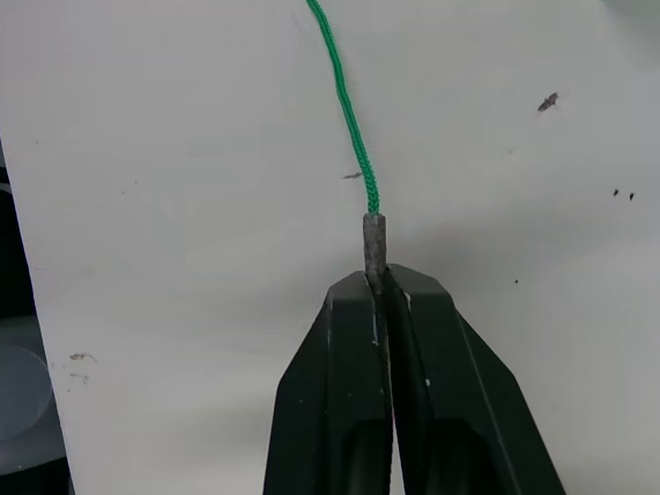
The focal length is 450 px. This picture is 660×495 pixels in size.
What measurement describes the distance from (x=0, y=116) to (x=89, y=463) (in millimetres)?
114

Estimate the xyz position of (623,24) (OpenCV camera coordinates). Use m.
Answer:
(0.089, -0.068, 0.136)

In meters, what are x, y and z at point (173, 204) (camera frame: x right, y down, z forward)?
(-0.048, -0.013, 0.140)

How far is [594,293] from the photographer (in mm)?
126

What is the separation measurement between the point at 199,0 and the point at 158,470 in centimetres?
14.5

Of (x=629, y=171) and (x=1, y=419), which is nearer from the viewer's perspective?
(x=629, y=171)

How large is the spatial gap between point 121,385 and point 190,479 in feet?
0.11

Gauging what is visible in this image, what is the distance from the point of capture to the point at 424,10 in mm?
140

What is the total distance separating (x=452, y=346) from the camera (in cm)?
6.8

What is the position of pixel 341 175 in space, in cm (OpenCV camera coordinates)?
(0.3, -2.1, 13.5)

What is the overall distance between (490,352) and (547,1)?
123mm

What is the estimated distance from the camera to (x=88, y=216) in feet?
0.47

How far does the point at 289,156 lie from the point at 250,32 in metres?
0.04

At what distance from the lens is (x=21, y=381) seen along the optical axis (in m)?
0.27

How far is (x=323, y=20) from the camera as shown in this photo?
140 mm

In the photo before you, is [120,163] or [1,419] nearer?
[120,163]

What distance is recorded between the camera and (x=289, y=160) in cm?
13.8

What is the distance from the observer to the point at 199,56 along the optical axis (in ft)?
0.47

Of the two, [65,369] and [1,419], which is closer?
[65,369]

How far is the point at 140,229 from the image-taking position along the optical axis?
14.0 cm

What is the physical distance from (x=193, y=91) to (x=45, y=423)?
0.23 m
